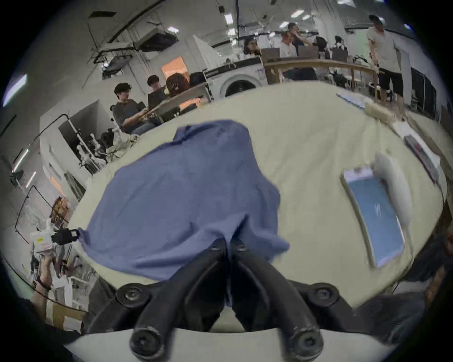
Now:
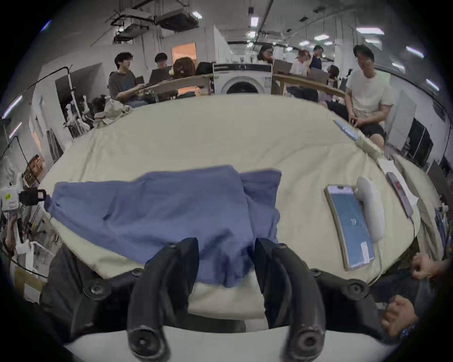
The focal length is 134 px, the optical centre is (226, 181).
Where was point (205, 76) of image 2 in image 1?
[200, 86]
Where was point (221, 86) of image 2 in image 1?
[218, 91]
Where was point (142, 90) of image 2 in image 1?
[145, 115]
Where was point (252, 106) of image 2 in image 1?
[251, 103]
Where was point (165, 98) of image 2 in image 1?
[169, 116]
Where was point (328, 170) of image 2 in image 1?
[341, 153]
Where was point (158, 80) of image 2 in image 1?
[158, 102]
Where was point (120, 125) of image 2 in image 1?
[132, 155]
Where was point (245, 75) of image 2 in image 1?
[238, 73]
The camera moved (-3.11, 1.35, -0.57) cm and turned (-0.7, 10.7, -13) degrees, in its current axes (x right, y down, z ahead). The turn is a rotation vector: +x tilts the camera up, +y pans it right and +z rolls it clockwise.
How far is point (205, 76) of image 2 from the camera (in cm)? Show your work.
Match in image 1: (200, 86)
Lens distortion: too large to triangulate
Depth by eye ≈ 109.6 cm
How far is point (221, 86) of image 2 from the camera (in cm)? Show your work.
Match in image 1: (218, 91)
Lens distortion: too large to triangulate
Depth by eye ≈ 115.4 cm
